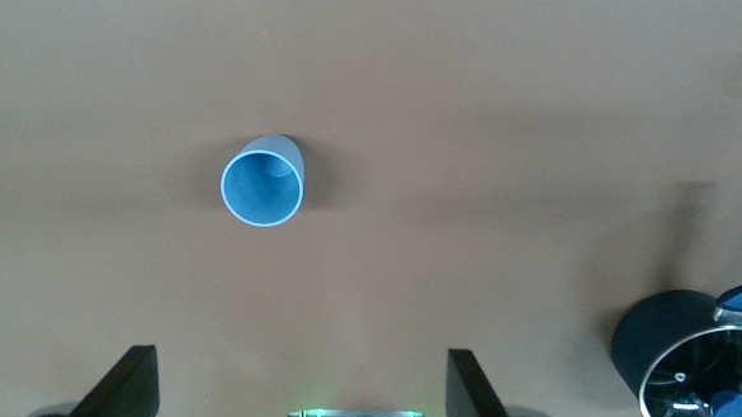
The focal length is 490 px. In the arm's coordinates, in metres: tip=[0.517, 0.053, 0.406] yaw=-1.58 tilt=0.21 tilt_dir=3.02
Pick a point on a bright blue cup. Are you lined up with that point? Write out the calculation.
Bright blue cup: pixel (264, 179)
Spot straight below the gripper: (334, 118)
Gap right in the image ≈ -0.077 m
Gap up in the image ≈ -0.062 m
Image right, in the arm's axes = (cos(yaw), sin(yaw)) = (cos(-1.58), sin(-1.58)) = (-0.009, -1.000)
Image up, in the arm's axes = (-sin(yaw), cos(yaw)) = (1.000, -0.009)
Move = gap right × image right + gap up × image up = -0.077 × (-0.009, -1.000) + (-0.062) × (1.000, -0.009) = (-0.061, 0.078) m
Target = tip + move = (0.517, 0.053) + (-0.061, 0.078) = (0.456, 0.131) m
Length of the move = √((-0.061)² + 0.078²) = 0.099 m
Lined up (within 0.02 m)? 0.099 ≥ 0.02, so no
